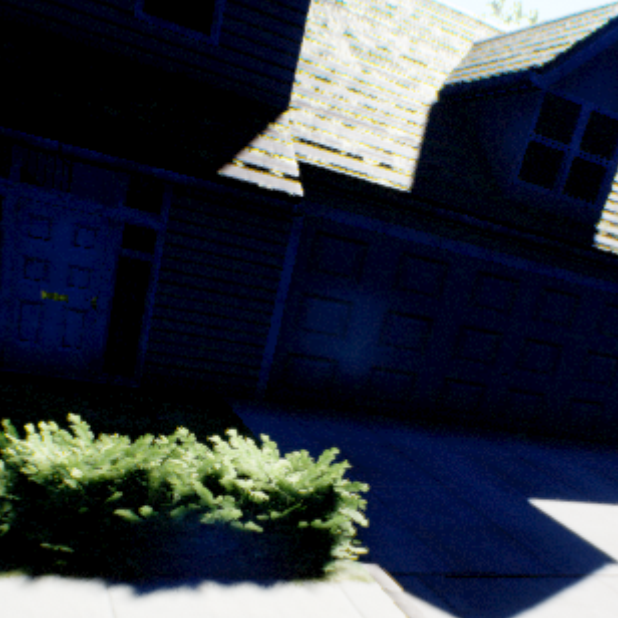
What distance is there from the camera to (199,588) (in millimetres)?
4101

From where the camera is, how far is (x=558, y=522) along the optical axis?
747 centimetres

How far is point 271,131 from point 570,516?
244 inches

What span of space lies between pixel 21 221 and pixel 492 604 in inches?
275

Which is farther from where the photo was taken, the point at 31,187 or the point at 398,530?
the point at 31,187

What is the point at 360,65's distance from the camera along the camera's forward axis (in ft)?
38.6

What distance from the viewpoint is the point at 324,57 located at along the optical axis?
37.3 ft

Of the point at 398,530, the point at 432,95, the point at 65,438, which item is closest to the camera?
the point at 65,438

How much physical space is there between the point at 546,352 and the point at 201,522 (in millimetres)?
8971

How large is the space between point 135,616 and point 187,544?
90 centimetres

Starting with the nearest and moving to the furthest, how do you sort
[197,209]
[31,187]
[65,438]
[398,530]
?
1. [65,438]
2. [398,530]
3. [31,187]
4. [197,209]

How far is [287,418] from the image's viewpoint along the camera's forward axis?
30.3 ft

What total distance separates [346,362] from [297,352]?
2.81ft

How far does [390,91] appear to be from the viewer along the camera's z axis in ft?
38.2

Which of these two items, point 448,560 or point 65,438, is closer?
point 65,438

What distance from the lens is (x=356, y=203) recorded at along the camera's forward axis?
32.3 ft

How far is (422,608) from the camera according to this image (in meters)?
4.64

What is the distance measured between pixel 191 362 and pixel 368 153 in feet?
13.1

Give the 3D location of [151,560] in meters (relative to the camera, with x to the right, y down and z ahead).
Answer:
(-1.13, 1.81, 4.33)

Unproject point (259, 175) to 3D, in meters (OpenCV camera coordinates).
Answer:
(-0.60, -1.51, 8.10)

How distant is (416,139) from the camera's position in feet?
36.0

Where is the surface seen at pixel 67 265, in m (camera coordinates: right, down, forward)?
(-3.15, -0.50, 8.52)
